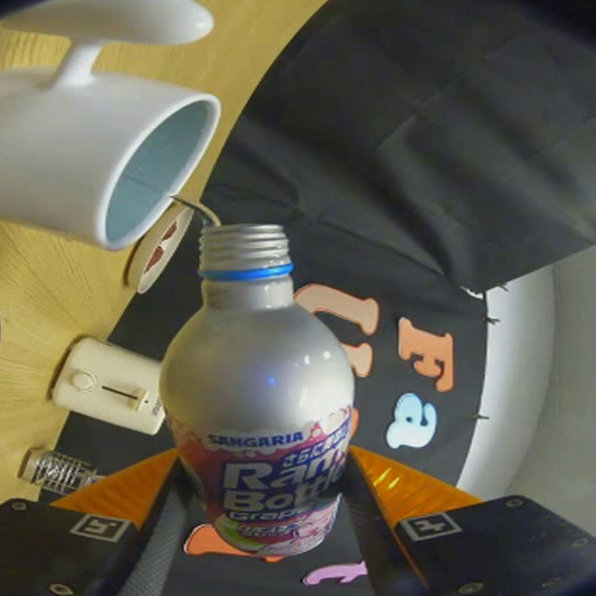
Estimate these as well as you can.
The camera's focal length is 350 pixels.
- What's the minimum gripper opening that fits around the bottle located at (x=254, y=363)? A rough figure will do. Spell it out.
- Two inches.
- From the white mug located at (x=58, y=148), how far is the bottle located at (x=254, y=363)? A rough figure will do. Spell it out.
- Three inches.
